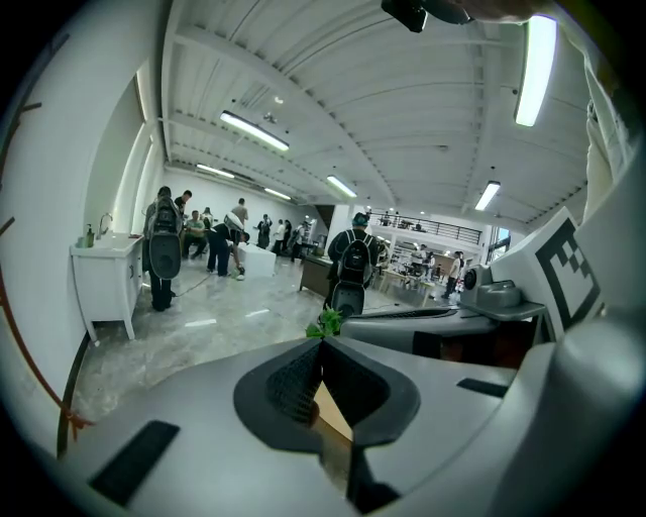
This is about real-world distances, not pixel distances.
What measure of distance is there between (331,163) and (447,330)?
4.15 metres

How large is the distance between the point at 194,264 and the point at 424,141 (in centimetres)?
546.2

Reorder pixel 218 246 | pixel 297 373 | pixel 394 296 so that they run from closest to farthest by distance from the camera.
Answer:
pixel 297 373, pixel 218 246, pixel 394 296

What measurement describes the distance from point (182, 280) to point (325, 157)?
394.9cm

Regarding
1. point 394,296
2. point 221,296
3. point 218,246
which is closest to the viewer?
point 221,296

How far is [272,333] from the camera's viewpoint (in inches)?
66.93

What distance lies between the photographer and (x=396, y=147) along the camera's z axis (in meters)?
2.36

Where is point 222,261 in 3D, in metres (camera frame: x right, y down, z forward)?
(-2.079, 0.019, 2.839)

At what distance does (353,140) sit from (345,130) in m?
0.30

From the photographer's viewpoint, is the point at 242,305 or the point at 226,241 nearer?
the point at 242,305

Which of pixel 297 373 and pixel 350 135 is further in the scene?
pixel 350 135

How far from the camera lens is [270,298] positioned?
260.5cm

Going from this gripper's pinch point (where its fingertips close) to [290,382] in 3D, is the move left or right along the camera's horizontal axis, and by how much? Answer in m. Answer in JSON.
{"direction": "left", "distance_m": 0.025}

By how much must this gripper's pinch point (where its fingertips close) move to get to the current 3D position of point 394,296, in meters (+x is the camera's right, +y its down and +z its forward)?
(2.052, 0.998, 4.011)

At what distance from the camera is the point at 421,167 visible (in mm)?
2660

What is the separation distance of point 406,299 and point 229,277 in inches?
177.53

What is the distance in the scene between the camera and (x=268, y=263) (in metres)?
3.68

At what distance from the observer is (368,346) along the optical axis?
8.5cm

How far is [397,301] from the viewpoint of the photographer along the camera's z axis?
3.94m

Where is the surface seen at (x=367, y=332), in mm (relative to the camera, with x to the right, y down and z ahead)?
(29, 47, 91)

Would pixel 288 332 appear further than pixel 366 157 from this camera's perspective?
No

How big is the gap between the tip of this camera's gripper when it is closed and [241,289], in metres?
3.02

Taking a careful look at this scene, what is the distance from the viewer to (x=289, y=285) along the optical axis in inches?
137.44

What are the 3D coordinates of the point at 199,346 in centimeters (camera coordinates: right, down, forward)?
(-118.3, 83.3, 110.9)

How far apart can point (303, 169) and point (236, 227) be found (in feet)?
8.83

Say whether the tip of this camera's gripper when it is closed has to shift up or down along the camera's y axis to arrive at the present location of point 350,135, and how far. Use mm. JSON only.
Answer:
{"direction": "up", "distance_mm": 2364}

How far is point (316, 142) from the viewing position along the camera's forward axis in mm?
2662
